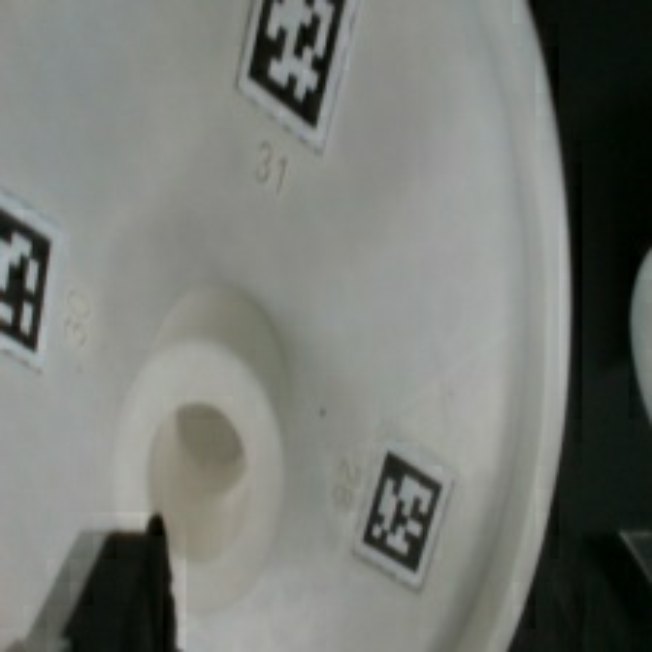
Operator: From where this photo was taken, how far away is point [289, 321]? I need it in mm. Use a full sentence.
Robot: From the lens, point [289, 321] is about 131 mm away.
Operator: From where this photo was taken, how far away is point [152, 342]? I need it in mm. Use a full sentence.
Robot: Point [152, 342] has a depth from the camera of 130 mm.
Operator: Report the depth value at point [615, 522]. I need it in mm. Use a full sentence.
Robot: The estimated depth of point [615, 522] from the camera is 157 mm.
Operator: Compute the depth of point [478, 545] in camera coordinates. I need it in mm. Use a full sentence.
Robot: The depth of point [478, 545] is 148 mm.
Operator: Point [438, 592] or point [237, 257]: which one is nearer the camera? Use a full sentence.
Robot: Comparing how far point [438, 592] and point [237, 257] are from the camera, the nearer is point [237, 257].
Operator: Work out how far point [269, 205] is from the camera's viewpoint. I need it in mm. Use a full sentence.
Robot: Measured from the camera, point [269, 205] is 125 mm away.
